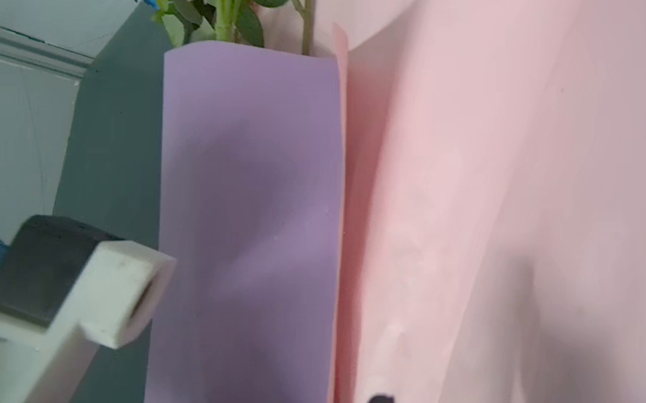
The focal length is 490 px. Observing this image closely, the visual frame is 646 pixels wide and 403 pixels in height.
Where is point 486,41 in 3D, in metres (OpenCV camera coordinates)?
(0.063, -0.058, 0.176)

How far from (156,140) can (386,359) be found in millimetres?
376

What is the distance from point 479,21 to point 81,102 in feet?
2.61

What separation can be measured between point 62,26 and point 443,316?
792mm

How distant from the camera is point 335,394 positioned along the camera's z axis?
8.89 inches

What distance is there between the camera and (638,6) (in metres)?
0.13

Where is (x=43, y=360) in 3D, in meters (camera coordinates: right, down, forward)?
(-0.088, 0.048, 0.201)

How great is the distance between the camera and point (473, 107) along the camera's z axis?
0.18m

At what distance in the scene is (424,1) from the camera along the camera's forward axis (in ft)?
0.69

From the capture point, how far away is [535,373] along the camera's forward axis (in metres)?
0.15

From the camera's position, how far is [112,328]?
0.664 ft

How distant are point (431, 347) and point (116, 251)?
11.9cm

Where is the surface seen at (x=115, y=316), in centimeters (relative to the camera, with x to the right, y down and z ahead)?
(-6.8, 3.6, 20.3)

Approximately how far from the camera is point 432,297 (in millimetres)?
187

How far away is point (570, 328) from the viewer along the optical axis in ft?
0.46

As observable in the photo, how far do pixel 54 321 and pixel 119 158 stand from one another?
42.8 centimetres

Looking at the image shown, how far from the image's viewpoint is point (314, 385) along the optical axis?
0.769 feet
